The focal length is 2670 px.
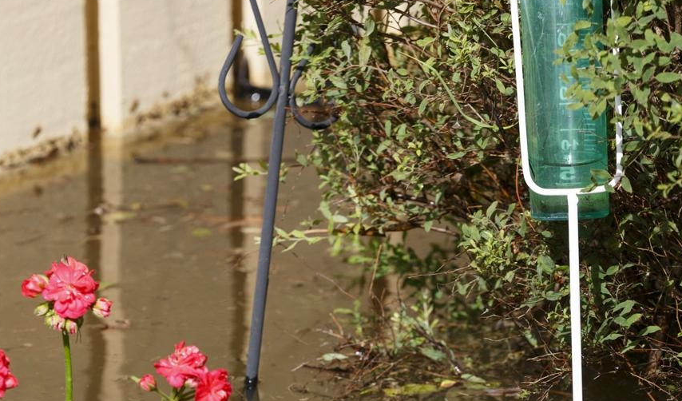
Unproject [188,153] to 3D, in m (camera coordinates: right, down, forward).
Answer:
(-0.74, -0.23, 12.99)

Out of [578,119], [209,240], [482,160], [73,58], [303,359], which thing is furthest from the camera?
[73,58]

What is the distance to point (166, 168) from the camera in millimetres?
12479

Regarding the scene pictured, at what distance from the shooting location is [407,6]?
6.65 metres

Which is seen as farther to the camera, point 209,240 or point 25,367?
point 209,240

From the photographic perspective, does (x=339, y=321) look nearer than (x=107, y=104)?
Yes

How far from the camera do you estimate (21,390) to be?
747 cm

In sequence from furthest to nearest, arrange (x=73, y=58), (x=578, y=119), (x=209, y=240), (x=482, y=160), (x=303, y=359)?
(x=73, y=58)
(x=209, y=240)
(x=303, y=359)
(x=482, y=160)
(x=578, y=119)

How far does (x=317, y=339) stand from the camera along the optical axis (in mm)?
8244

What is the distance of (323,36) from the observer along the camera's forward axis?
7076mm

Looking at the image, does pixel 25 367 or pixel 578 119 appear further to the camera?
pixel 25 367

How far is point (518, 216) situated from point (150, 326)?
2.19 metres

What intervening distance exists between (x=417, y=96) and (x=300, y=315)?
204 cm

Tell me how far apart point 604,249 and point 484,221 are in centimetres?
31

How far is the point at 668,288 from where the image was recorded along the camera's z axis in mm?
6385

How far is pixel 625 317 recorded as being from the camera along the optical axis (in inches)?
256

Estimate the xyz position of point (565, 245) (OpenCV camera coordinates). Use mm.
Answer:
(540, 108, 6422)

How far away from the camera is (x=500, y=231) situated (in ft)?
21.2

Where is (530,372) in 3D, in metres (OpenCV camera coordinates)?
(0.53, 0.48, 7.47)

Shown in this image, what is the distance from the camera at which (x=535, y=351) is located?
24.6 ft

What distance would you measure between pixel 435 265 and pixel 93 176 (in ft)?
14.9

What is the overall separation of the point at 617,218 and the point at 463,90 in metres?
0.50

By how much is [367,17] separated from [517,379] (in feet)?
3.94
